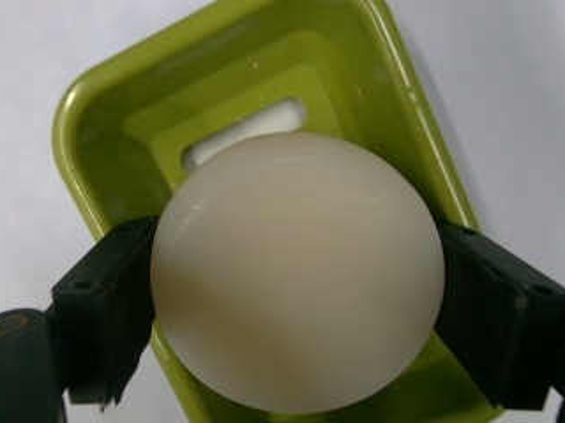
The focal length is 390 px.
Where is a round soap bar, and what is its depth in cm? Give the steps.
Pixel: (297, 270)
Endpoints: (152, 272), (442, 272)
Apparent size = 442 − 152 = 290 px
True size ≈ 6.0 cm
Depth = focal length × true size / apparent size = 390 × 6.0 / 290 = 8.1 cm
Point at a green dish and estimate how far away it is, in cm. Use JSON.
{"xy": [253, 53], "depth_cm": 11.0}
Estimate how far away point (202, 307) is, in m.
0.080
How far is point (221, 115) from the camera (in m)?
0.120
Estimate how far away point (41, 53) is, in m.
0.131
